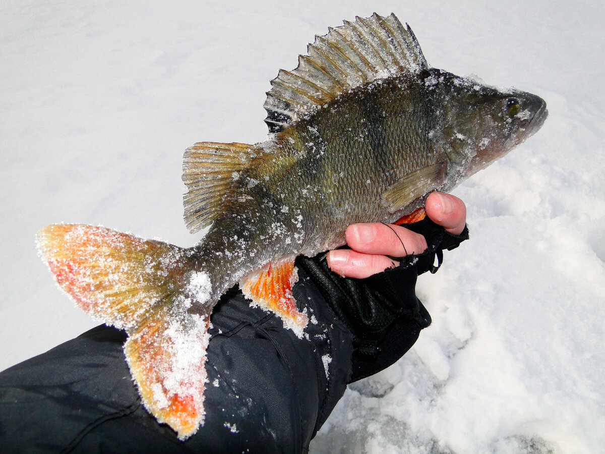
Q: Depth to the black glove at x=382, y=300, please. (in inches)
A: Roughly 10.0 inches from the viewpoint.
